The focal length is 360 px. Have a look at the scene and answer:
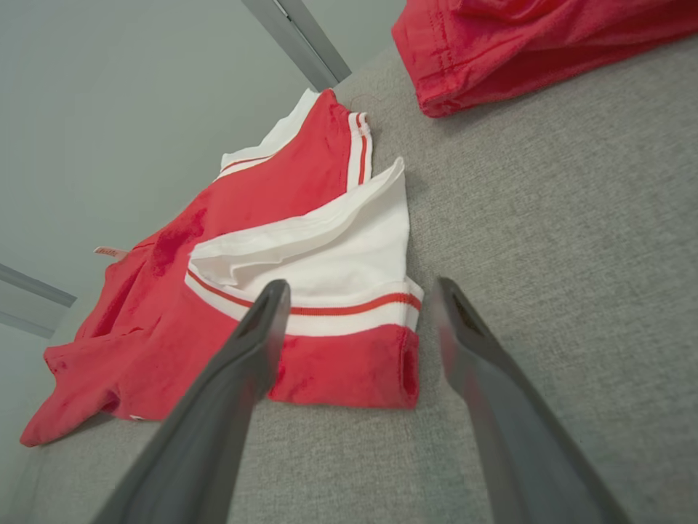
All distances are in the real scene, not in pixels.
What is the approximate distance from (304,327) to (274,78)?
23.03 inches

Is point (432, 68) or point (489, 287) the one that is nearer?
point (489, 287)

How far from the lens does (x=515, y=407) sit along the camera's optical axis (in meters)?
0.067

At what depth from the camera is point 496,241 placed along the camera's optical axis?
13.6cm

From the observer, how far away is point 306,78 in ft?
2.031

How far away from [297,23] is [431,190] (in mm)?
533

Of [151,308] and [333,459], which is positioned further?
[151,308]

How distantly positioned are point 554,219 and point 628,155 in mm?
32

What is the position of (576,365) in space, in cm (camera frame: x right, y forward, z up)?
(6.6, 10.3, -3.0)

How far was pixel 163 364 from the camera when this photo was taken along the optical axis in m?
0.209

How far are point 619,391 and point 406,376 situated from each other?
62mm

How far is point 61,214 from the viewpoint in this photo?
30.47 inches

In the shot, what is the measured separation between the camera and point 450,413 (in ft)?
0.390

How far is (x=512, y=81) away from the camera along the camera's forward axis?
0.155 meters

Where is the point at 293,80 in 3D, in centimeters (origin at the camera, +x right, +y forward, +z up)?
(-9.7, 61.7, 31.8)

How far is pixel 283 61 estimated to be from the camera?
594mm

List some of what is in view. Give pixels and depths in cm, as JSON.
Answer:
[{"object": "crumpled red garment", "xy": [537, 36], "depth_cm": 13.6}]

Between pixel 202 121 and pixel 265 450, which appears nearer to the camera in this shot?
pixel 265 450
